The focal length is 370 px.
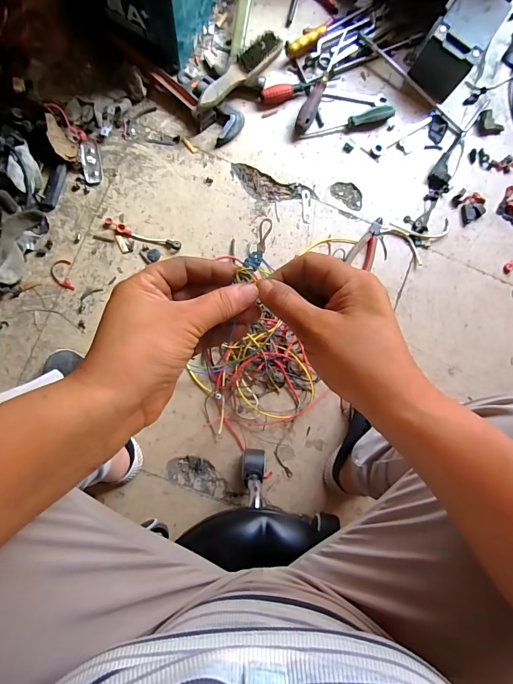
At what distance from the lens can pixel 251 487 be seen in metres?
0.579

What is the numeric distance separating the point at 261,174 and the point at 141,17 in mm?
322

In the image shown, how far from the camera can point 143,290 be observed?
23.8cm

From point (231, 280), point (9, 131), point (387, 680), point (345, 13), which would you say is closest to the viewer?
point (387, 680)

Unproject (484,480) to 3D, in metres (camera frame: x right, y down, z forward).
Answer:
(0.130, 0.079, 0.211)

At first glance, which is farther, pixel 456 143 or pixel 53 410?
pixel 456 143

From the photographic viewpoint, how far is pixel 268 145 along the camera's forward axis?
0.727m

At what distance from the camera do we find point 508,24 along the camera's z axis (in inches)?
31.42

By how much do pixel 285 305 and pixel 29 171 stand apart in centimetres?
64.8

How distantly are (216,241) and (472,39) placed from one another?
602 millimetres

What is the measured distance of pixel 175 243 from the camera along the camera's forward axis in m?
0.685

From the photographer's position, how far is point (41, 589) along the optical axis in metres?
0.262

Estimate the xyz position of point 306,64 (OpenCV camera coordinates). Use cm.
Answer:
(10.1, -55.4, 73.9)

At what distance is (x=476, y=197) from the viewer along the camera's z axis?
2.470 ft

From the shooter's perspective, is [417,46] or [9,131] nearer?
[9,131]

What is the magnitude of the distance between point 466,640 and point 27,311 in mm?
753

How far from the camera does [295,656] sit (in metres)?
0.198

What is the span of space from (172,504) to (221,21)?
0.934 meters

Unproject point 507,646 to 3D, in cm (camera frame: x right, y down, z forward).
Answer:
(21.7, 26.2, 31.8)

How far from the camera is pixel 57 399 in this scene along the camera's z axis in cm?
19.2

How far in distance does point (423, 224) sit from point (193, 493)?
0.684 m

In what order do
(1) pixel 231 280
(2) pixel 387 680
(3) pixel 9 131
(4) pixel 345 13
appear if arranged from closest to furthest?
(2) pixel 387 680
(1) pixel 231 280
(3) pixel 9 131
(4) pixel 345 13

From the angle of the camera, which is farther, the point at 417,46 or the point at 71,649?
the point at 417,46
